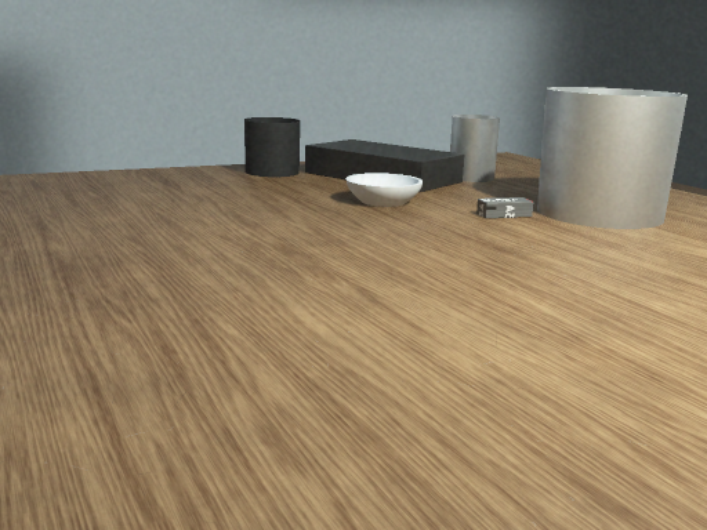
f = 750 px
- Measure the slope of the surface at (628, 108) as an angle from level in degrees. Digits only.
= 89
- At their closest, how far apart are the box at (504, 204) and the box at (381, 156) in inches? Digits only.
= 4.6
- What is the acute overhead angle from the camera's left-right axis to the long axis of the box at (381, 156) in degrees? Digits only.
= 38
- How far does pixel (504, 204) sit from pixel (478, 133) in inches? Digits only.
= 8.3
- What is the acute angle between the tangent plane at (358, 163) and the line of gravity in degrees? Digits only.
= 0
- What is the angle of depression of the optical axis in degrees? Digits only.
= 17
